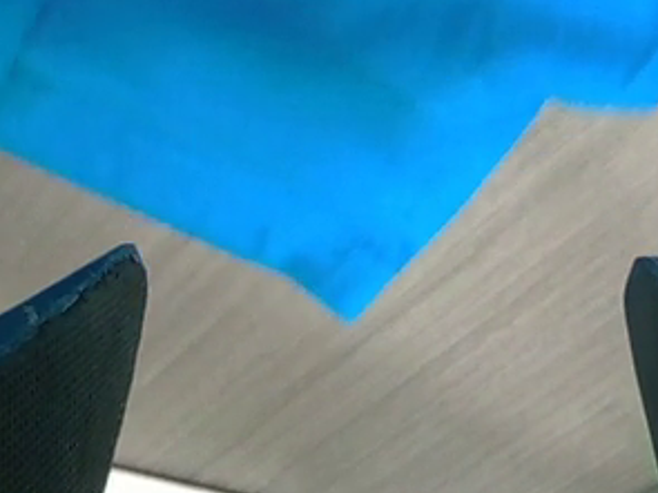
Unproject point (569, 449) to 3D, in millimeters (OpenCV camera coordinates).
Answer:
(88, 74, 321)

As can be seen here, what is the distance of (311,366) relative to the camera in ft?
0.89

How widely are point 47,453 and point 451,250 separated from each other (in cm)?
14.5

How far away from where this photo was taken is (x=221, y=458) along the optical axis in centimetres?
30.1

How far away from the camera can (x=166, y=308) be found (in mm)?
246

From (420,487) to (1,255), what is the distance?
6.95 inches

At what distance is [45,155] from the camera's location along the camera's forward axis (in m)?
0.20

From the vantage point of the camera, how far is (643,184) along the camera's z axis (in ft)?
0.74

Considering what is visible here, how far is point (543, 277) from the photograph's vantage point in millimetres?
250

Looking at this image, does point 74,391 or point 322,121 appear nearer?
point 74,391

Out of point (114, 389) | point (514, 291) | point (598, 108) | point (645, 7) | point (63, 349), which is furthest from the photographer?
point (514, 291)

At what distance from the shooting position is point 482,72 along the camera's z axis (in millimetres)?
193

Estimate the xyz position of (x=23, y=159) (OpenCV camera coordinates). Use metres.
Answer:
(-0.069, -0.020, 0.204)

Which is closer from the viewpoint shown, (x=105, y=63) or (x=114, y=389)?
(x=114, y=389)

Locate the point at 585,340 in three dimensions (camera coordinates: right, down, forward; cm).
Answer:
(8.1, 3.0, 27.5)

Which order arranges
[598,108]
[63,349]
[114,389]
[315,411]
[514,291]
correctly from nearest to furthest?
1. [63,349]
2. [114,389]
3. [598,108]
4. [514,291]
5. [315,411]

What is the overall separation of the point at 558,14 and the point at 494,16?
0.01 meters

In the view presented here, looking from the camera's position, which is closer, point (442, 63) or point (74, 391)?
point (74, 391)

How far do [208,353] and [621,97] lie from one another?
5.38 inches

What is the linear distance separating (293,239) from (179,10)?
7.1 centimetres

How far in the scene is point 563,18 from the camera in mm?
183

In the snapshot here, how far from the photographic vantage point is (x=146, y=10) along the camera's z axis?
178mm

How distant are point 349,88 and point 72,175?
68mm
